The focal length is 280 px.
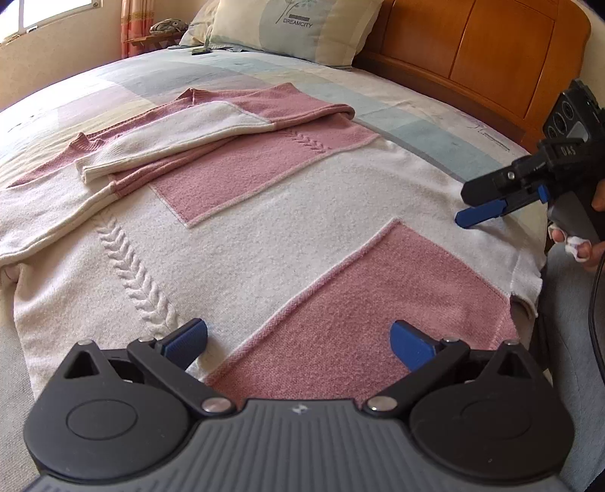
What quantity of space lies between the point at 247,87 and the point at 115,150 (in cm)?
30.6

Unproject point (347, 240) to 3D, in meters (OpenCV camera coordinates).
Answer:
(0.035, -0.011, 0.204)

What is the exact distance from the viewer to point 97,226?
0.594ft

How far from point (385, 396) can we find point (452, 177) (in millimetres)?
341

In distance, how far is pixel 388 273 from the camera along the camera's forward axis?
18.8 centimetres

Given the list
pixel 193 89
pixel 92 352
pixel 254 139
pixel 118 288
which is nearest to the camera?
pixel 92 352

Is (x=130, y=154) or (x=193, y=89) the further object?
(x=193, y=89)

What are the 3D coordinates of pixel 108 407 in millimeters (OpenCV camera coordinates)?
(-45, 36, 48)

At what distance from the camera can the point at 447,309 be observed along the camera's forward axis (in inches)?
6.83

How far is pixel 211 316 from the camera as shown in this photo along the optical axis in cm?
14.9

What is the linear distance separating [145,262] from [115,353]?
0.098 m

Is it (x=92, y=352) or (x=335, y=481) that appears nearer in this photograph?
(x=335, y=481)

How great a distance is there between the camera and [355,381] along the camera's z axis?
0.438 ft

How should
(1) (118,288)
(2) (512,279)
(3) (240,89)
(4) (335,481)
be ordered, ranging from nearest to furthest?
(4) (335,481) < (1) (118,288) < (2) (512,279) < (3) (240,89)

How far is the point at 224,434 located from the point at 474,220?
272 mm

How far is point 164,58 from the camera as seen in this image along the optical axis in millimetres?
752

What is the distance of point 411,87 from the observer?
69.5 centimetres

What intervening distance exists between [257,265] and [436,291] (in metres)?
0.126

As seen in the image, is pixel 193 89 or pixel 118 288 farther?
pixel 193 89

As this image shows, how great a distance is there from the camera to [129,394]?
5.5 centimetres

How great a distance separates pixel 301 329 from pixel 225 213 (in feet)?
0.354

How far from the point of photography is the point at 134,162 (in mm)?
227

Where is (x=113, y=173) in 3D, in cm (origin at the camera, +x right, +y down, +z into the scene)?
(-18.0, -7.9, 22.0)
